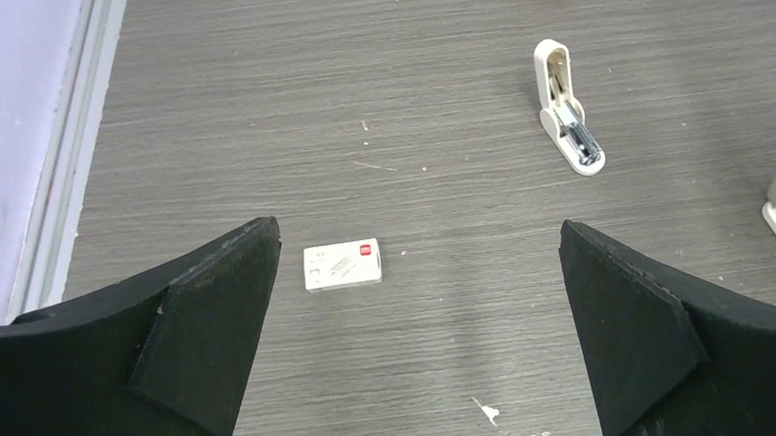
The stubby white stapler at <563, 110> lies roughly 0.278 meters from the fingertips.
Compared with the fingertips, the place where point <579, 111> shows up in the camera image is higher.
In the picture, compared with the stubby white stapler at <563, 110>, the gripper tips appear lower.
